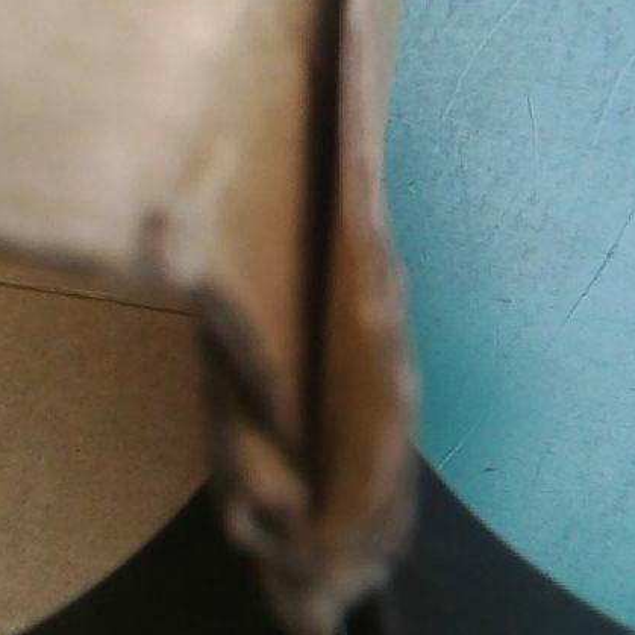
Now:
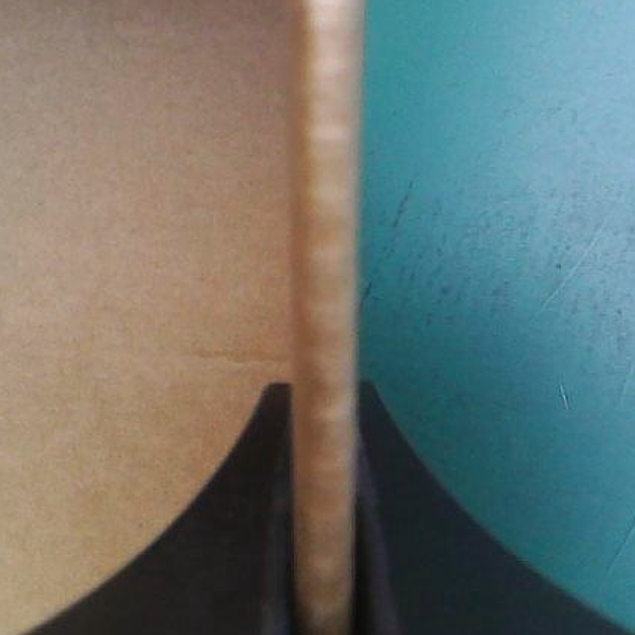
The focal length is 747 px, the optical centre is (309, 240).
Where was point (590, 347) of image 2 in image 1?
[573, 50]
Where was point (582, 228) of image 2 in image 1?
out of view
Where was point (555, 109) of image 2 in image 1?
out of view
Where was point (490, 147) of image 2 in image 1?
out of view
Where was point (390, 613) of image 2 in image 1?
on the gripper
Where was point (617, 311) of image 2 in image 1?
[611, 5]
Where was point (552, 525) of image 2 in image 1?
[509, 264]
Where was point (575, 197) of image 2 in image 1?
out of view
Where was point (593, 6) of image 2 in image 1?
out of view
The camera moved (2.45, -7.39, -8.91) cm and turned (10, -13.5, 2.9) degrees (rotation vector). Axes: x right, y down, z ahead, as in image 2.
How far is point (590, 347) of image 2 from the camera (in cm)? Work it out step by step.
Same point in image 1: (573, 50)
Lens distortion: small
Without the rotation = (573, 50) rotated by (-10, 13.5, -2.9) degrees = (773, 152)
Disparity in y = 152 - 347 = -195 px
Pixels from centre = 152 - 240 = -88 px
Depth = (focal length * move down - pixels from centre * move ahead) / disparity = (747 * (-7.39) - (-88) * (-8.91)) / (-195) = (-5520.33 - 784.08) / (-195) = -6304.41 / (-195) = 32.3 cm
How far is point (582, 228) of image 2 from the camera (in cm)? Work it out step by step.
Same point in image 1: out of view, so can't triangulate
Estimated depth ≈ 33.7 cm
